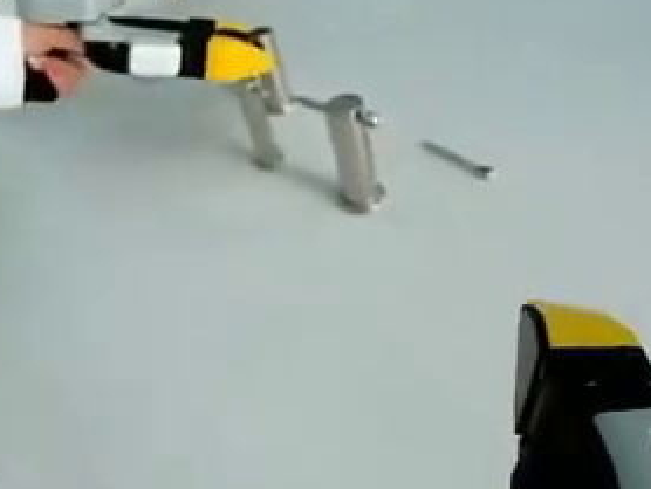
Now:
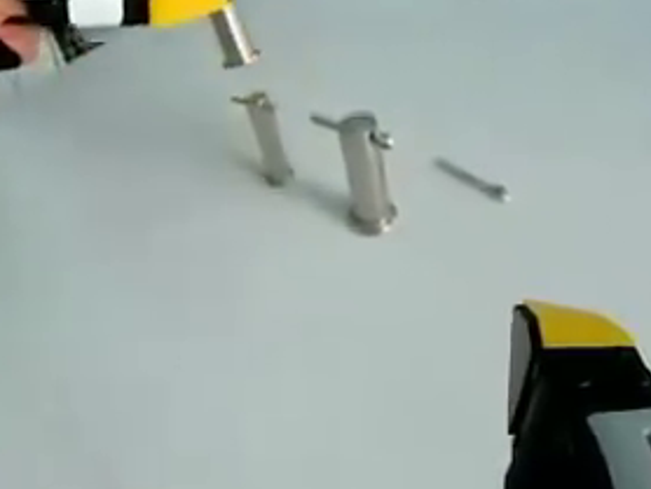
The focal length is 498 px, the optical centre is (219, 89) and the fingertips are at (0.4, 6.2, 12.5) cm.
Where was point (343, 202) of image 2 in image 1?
[332, 184]
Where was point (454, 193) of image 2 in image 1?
[441, 174]
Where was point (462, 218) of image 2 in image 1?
[449, 199]
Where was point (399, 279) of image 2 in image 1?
[388, 263]
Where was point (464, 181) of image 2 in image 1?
[451, 162]
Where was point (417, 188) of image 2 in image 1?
[405, 169]
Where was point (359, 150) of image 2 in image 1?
[346, 132]
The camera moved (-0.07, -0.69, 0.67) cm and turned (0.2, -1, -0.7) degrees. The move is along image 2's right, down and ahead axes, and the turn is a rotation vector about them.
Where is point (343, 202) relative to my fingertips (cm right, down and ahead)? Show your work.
Match in image 1: (332, 184)
Lens distortion: too large to triangulate
Depth by eye ≈ 27.9 cm
Right of the camera ≈ 7.2 cm
Down from the camera ≈ 6.6 cm
Offset = (right, down, depth) − fingertips = (7.2, 6.6, 27.9) − (0.4, 6.2, 12.5) = (6.8, 0.4, 15.4) cm
Would the fingertips close on that exact spot? no
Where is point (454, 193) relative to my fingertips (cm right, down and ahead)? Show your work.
Match in image 1: (441, 174)
Lens distortion: too large to triangulate
Depth by eye ≈ 25.3 cm
Right of the camera ≈ 13.1 cm
Down from the camera ≈ 5.8 cm
Offset = (right, down, depth) − fingertips = (13.1, 5.8, 25.3) − (0.4, 6.2, 12.5) = (12.7, -0.4, 12.8) cm
Would the fingertips close on that exact spot? no
